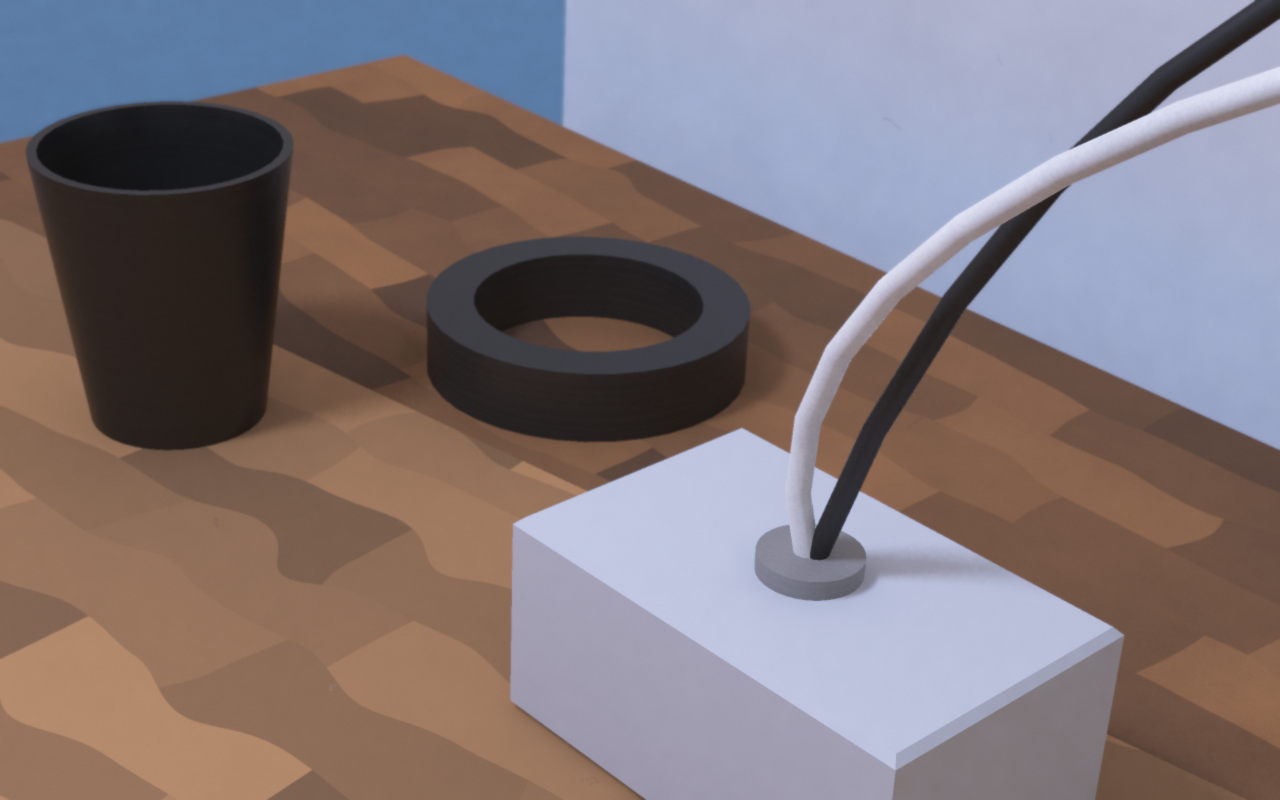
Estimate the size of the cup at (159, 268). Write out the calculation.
Physical size ≈ 10.9 cm
Edge pixels: (159, 101), (159, 449)
Apparent size = 449 - 101 = 348 px
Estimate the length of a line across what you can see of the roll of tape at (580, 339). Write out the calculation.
Physical size ≈ 10.3 cm
Edge pixels: (427, 339), (747, 339)
Apparent size = 747 - 427 = 320 px
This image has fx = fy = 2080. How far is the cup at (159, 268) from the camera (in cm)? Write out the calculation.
Depth = focal length × physical size / apparent size = 2080 × 10.9 / 348 = 65.1 cm
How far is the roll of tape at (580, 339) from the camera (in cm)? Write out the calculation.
Depth = focal length × physical size / apparent size = 2080 × 10.3 / 320 = 67.0 cm
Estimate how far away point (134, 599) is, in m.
0.558
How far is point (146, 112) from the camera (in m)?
0.644
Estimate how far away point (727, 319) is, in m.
0.677
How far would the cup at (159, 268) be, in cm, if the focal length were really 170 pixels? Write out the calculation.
Depth = focal length × physical size / apparent size = 170 × 10.9 / 348 = 5.3 cm
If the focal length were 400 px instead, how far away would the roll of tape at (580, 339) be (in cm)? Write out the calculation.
Depth = focal length × physical size / apparent size = 400 × 10.3 / 320 = 12.9 cm
